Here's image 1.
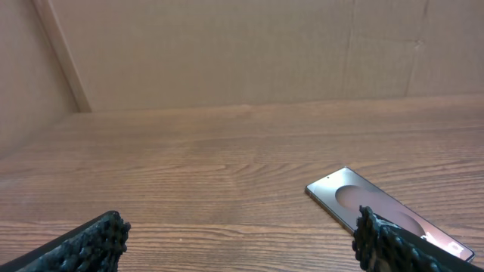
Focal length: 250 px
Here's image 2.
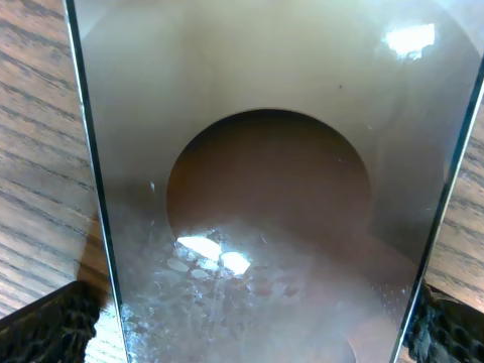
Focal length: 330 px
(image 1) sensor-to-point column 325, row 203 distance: 0.31 m
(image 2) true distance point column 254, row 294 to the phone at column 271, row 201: 0.03 m
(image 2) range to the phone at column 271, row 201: 0.08 m
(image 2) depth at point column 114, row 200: 0.08 m
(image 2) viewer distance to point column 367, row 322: 0.10 m
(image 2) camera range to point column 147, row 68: 0.07 m
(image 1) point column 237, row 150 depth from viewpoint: 0.44 m
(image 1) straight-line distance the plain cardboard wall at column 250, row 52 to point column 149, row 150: 0.31 m
